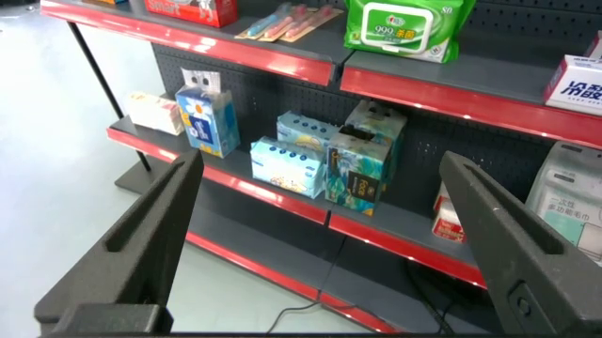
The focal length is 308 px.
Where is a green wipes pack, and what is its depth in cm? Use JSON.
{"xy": [400, 28], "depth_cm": 51.9}
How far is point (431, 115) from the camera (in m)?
0.808
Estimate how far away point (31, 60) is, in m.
2.315
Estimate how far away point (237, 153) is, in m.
0.950
